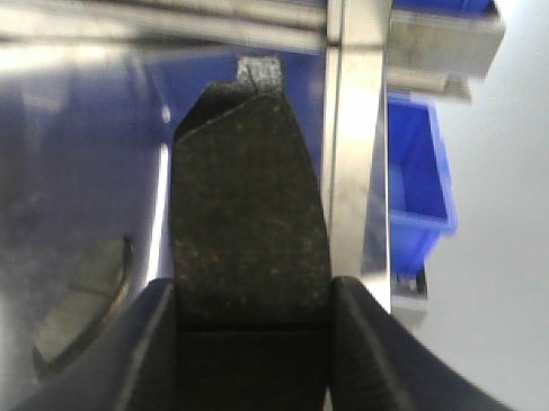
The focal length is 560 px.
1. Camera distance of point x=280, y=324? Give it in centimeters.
The photo places point x=280, y=324 at a depth of 11.4 centimetres.
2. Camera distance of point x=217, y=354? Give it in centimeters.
The photo places point x=217, y=354 at a depth of 11.3 centimetres.
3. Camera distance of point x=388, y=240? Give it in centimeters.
The photo places point x=388, y=240 at a depth of 42.1 centimetres.
